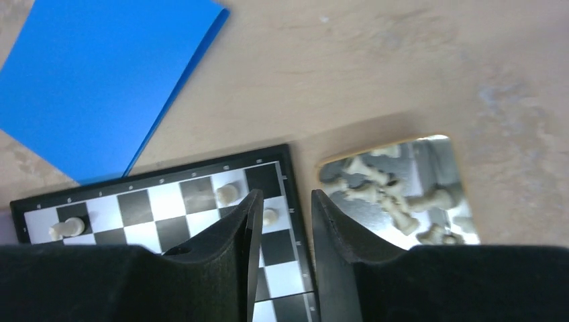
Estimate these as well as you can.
> Let me know the depth of pixel column 465, row 175. (in centimeters)
~28.1 centimetres.
> If you measured straight from pixel column 29, row 56 to pixel column 314, row 298 with a ruler, what would you get, in centimeters?
~36.5 centimetres.
> Where along the depth axis is pixel column 29, row 56, counting from the camera, in centimeters?
~28.4 centimetres.
> Pixel column 458, row 217 — depth, in centimeters?
~27.7 centimetres.
> What's the distance from my viewpoint to pixel column 207, row 93, in centimeters?
~28.7 centimetres.
> In the actual world, pixel column 379, row 106 is how far from pixel column 458, row 217, in centimeters?
~13.0 centimetres.
> Estimate the distance between the camera and pixel column 463, row 20. (in centimeters)
~27.5 centimetres.
